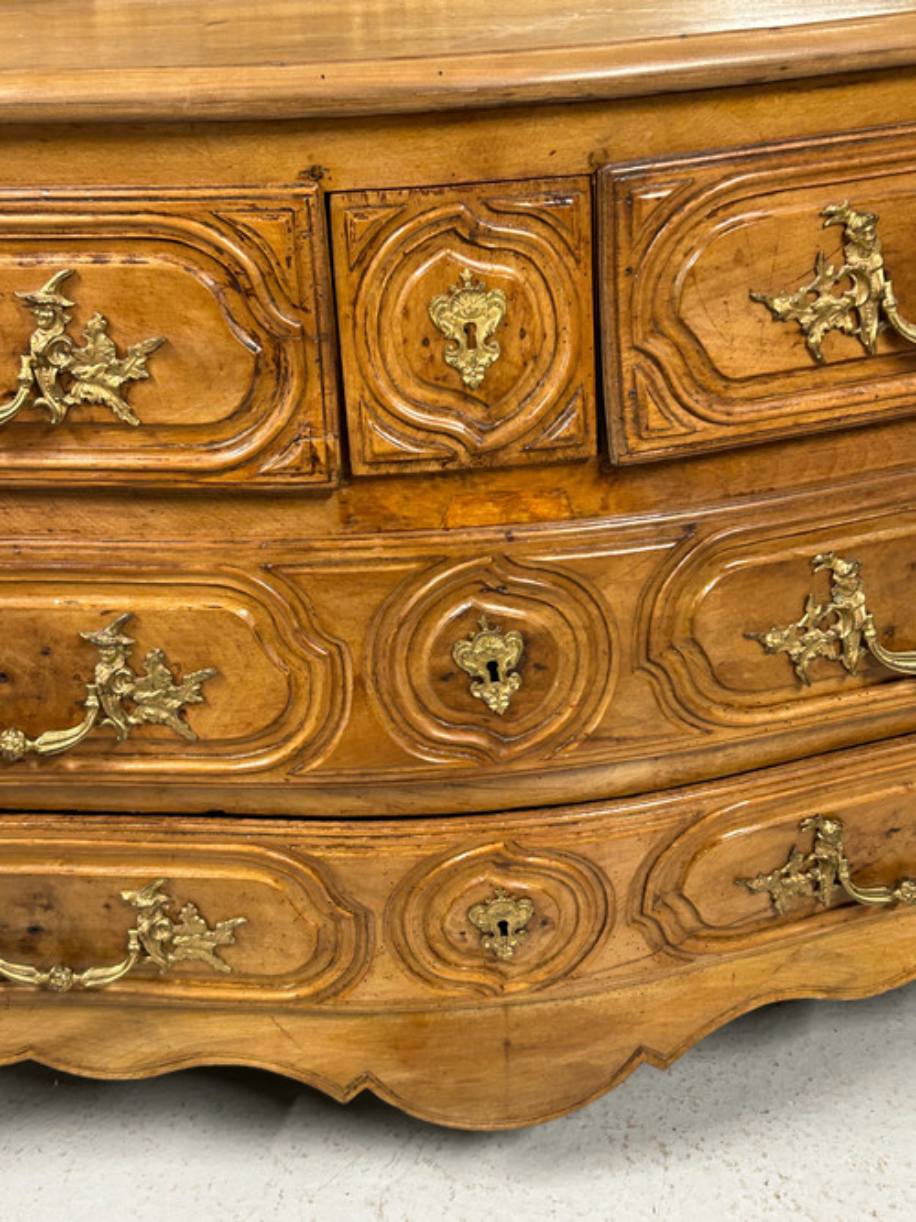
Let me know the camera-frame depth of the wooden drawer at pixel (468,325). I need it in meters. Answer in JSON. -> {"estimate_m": 1.56}
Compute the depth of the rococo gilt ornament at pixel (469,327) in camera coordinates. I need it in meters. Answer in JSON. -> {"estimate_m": 1.57}
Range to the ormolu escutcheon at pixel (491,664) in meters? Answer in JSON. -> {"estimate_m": 1.67}
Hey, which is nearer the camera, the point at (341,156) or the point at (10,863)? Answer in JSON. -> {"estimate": "point at (341,156)"}
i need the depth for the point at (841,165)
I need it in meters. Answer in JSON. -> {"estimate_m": 1.58}
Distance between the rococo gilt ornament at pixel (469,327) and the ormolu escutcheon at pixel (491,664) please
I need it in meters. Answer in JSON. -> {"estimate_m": 0.25}
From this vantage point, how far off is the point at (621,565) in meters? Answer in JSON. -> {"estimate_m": 1.65}
